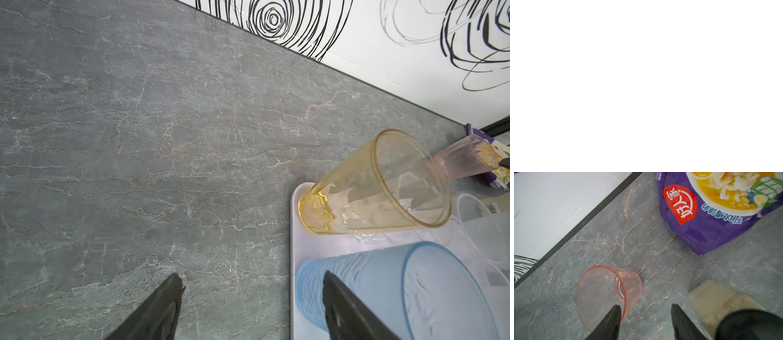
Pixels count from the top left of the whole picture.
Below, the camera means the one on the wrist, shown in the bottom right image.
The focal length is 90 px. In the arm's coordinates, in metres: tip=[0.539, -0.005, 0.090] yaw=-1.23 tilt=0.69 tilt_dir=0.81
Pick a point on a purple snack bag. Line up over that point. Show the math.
Purple snack bag: at (710, 215)
Where the gripper would land: (659, 291)
Offset right in the image ≈ 0.082 m
Offset up in the image ≈ 0.111 m
Image right, in the arm's axes = (cos(yaw), sin(yaw)) = (cos(-1.23), sin(-1.23)) = (0.334, -0.942)
Image up, in the arm's axes = (-sin(yaw), cos(yaw)) = (0.942, 0.334)
Move = offset right × image right + offset up × image up = 0.082 × (0.334, -0.942) + 0.111 × (0.942, 0.334) = (0.132, -0.040) m
Target = tip + move = (0.539, -0.005) + (0.132, -0.040) = (0.671, -0.045) m
Distance to move = √(0.132² + (-0.040)²) = 0.138 m
Lined up before the move (within 0.02 m)? 0.138 ≥ 0.02, so no
